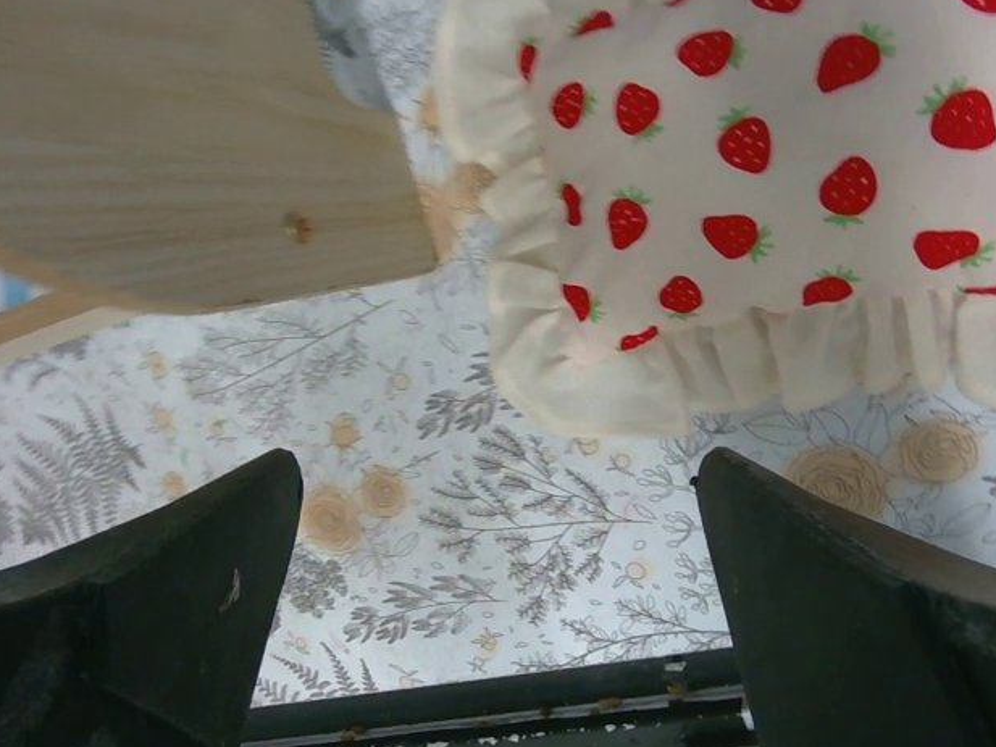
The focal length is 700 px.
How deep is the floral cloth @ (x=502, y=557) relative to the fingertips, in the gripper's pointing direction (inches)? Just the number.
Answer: 3.0
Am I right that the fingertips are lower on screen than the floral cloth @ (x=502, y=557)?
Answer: no
